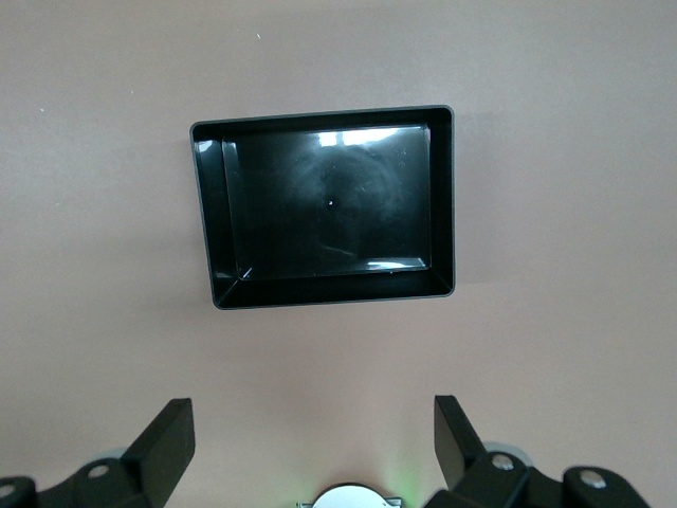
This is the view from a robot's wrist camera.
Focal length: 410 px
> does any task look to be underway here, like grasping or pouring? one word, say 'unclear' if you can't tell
Unclear
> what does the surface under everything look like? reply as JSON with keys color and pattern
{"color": "beige", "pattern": "plain"}
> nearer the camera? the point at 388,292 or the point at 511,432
The point at 388,292
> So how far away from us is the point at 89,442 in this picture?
71.1 centimetres
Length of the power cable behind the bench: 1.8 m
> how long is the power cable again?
1.8 m
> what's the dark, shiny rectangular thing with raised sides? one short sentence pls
It's an empty plastic tray.
